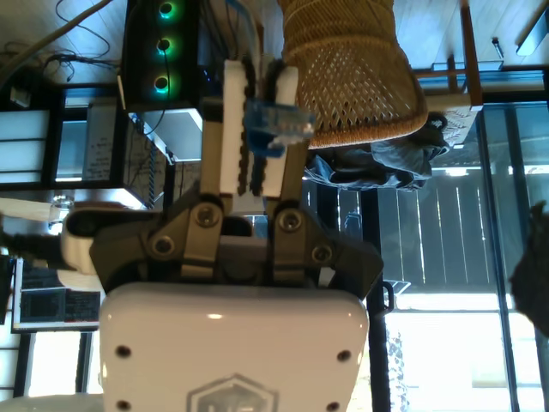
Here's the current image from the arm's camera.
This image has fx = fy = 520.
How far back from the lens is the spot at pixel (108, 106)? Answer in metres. 2.53 m
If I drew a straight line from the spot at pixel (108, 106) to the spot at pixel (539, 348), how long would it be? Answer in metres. 2.41 m
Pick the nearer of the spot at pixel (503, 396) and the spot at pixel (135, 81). the spot at pixel (135, 81)
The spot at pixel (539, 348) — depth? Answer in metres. 2.59 m
